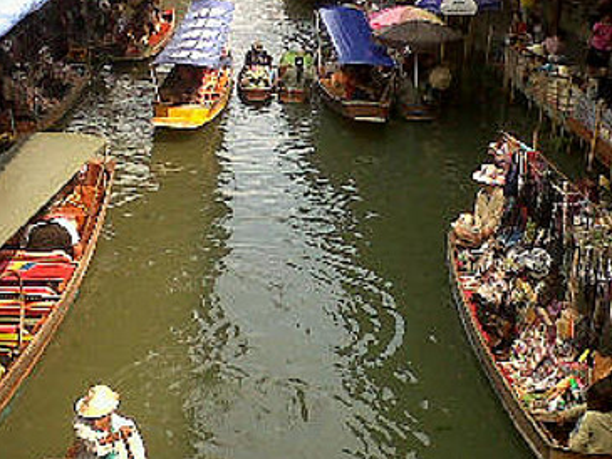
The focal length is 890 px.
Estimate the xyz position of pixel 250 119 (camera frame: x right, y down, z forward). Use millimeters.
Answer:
(-1229, -2452, 19835)

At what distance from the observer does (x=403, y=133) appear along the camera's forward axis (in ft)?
62.5

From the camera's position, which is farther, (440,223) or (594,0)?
(594,0)

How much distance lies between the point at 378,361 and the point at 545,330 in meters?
2.26

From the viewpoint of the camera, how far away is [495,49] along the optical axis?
23714 mm

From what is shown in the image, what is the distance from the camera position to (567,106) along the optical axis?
17.2 meters

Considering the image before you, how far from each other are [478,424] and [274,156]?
9108 mm

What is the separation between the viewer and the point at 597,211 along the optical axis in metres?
10.0

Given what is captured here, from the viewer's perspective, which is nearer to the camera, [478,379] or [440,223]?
[478,379]

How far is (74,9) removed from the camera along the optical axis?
24.0 m

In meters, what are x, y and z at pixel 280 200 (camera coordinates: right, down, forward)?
(-0.44, -0.52, 15.83)

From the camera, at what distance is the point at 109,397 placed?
7.13m

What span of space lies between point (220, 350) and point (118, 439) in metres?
4.14

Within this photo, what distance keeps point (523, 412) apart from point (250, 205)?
7725 millimetres

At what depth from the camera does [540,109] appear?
18.0m

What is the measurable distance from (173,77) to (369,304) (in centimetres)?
962

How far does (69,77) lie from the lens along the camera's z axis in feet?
66.0

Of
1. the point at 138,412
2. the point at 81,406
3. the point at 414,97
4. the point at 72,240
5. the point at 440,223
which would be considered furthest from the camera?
the point at 414,97

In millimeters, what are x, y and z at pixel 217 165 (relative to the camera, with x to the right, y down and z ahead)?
(-1714, -1253, 17269)

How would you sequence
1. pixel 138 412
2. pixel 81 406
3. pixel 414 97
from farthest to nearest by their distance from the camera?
1. pixel 414 97
2. pixel 138 412
3. pixel 81 406

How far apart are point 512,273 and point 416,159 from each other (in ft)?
23.4

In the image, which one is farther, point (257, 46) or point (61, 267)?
point (257, 46)

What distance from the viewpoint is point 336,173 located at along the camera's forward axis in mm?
17056
